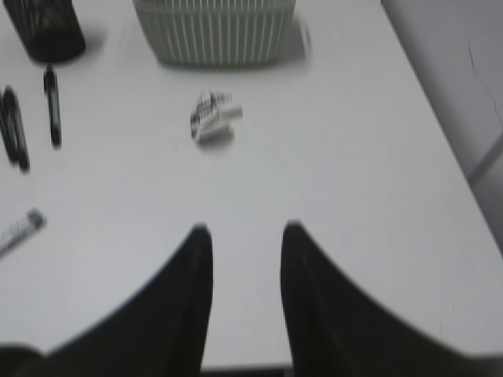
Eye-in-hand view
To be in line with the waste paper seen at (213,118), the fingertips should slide thirty-five millimetres left.
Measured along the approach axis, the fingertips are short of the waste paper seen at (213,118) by three hundred twenty-one millimetres.
